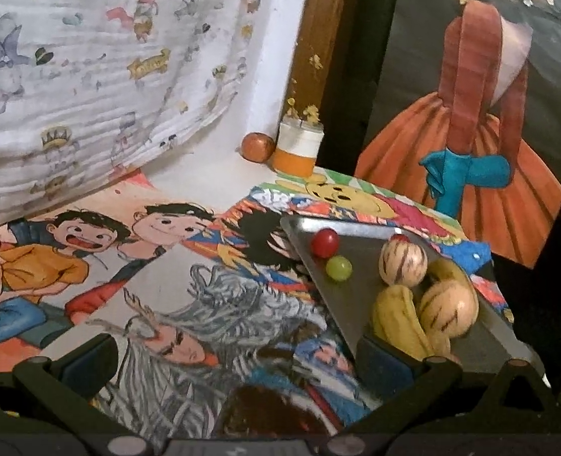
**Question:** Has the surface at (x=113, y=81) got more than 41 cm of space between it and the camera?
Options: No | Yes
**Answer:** No

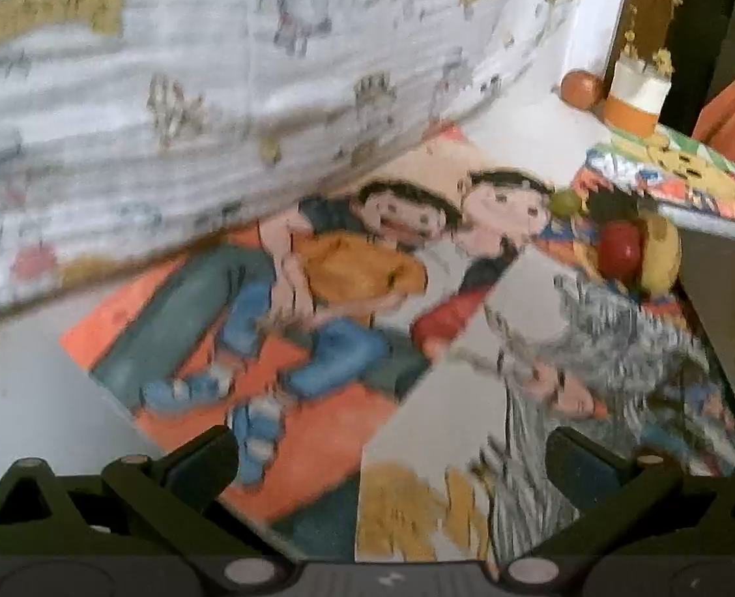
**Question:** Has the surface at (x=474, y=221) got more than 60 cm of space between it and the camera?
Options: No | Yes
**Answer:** No

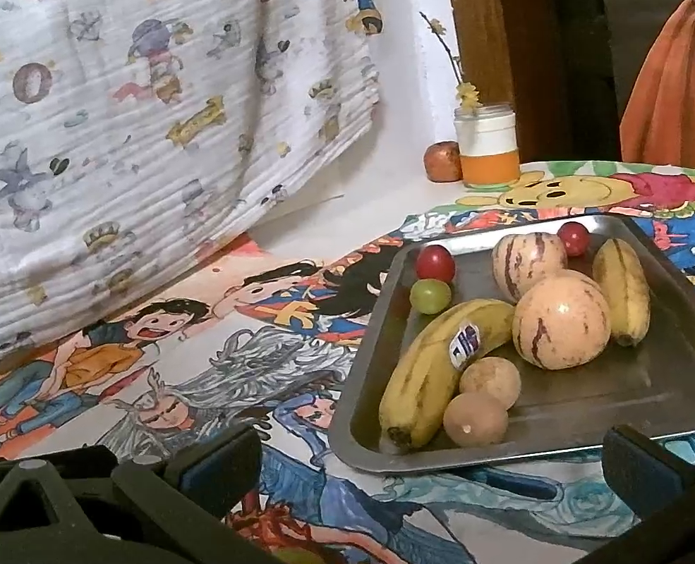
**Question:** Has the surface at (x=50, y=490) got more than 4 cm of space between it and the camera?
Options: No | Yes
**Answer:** Yes

